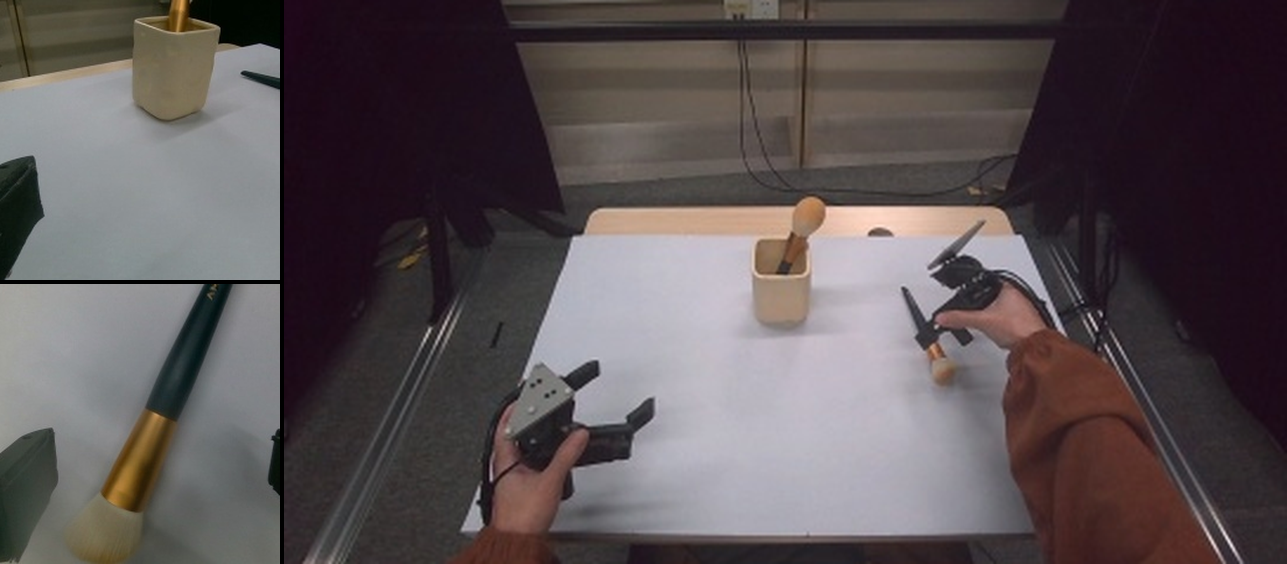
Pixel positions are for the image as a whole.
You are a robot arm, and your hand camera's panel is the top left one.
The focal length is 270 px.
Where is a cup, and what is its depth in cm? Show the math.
Pixel: (175, 68)
Opposite edges: (173, 119), (177, 33)
Size in pixels = √((177 - 173)² + (119 - 33)²) = 86 px
True size ≈ 10.1 cm
Depth = focal length · true size / size in pixels = 270 · 10.1 / 86 = 31.7 cm
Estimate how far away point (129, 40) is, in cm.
170.3
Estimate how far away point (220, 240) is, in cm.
20.2
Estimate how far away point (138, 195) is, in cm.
23.7
